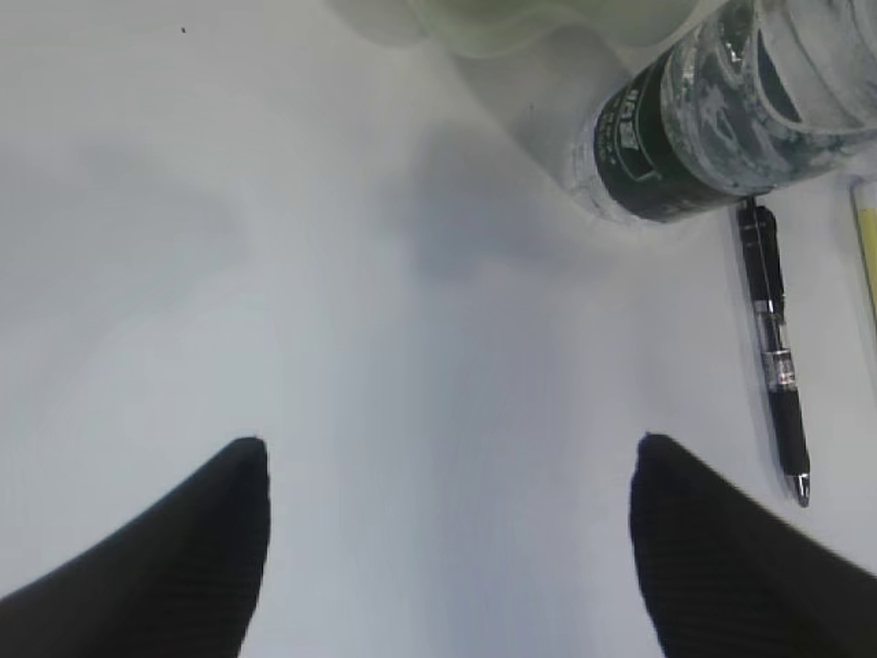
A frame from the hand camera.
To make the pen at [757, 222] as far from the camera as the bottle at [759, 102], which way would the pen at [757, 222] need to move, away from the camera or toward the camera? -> toward the camera
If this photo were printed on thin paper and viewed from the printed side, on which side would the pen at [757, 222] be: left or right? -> right
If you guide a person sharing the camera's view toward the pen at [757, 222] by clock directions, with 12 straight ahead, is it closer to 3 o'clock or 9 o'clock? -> 3 o'clock
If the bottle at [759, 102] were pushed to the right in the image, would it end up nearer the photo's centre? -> no
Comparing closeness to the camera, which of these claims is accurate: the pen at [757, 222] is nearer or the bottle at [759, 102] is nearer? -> the bottle is nearer
